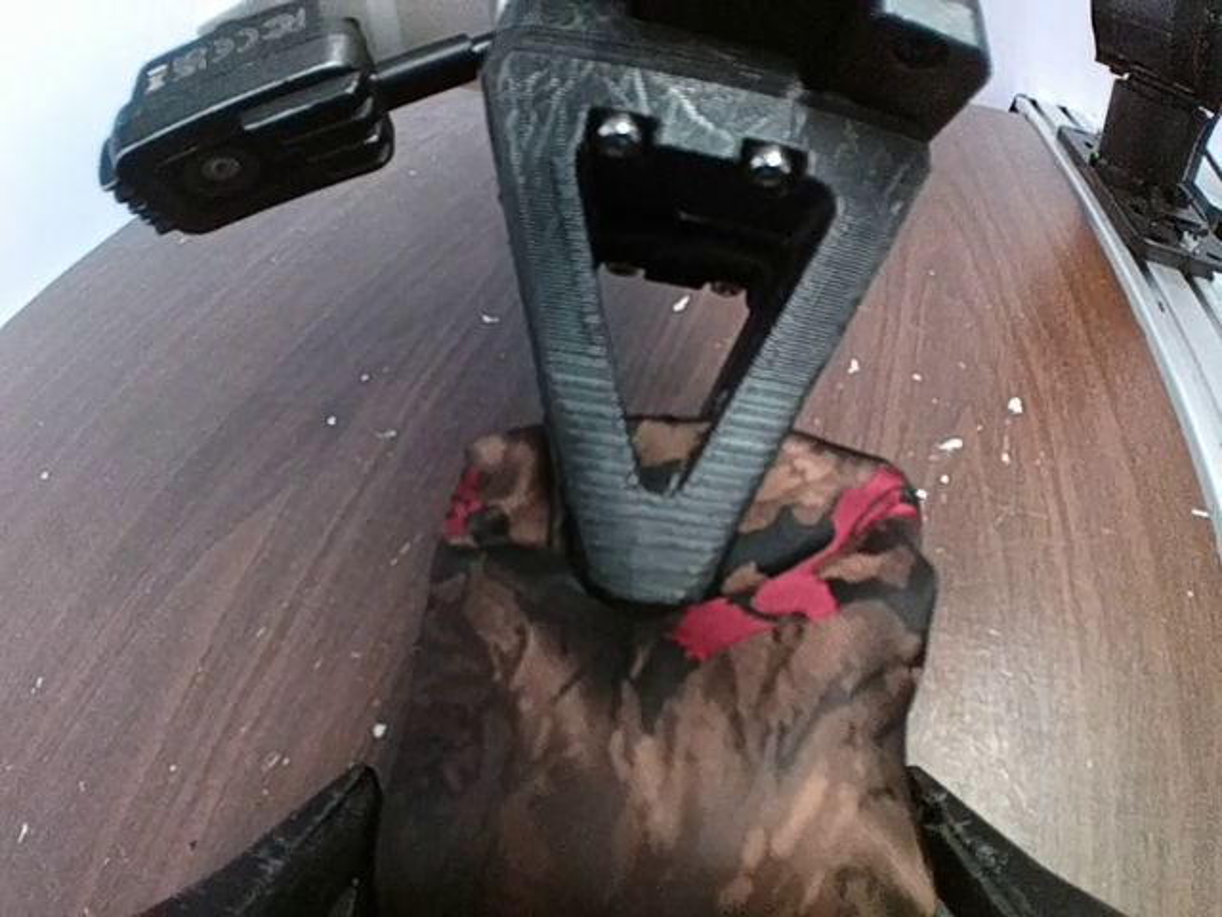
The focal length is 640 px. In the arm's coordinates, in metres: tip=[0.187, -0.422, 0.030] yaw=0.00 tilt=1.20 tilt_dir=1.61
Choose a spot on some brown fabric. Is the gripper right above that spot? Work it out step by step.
Brown fabric: at (604, 759)
Where the gripper would land: (633, 811)
Gap right in the picture ≈ 0.000 m
Gap up in the picture ≈ -0.003 m
Picture right, in the arm's axes = (cos(yaw), sin(yaw)) = (cos(0.00), sin(0.00)) = (1.000, 0.000)
Picture up, in the arm's axes = (-sin(yaw), cos(yaw)) = (0.000, 1.000)
Move = gap right * picture right + gap up * picture up = 0.000 * (1.000, 0.000) + (-0.003) * (0.000, 1.000) = (0.000, -0.003) m
New position = tip + move = (0.187, -0.422) + (0.000, -0.003) = (0.187, -0.425) m
Distance to move = sqrt(0.000^2 + (-0.003)^2) = 0.003 m
Lined up (within 0.02 m)? 0.003 < 0.02, so yes
